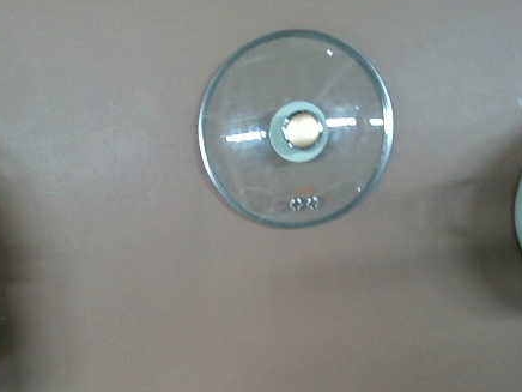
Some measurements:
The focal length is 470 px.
The lid at (296, 116) — how wide is it in reality?
(A) 89.0cm
(B) 46.2cm
(C) 24.0cm
(C)
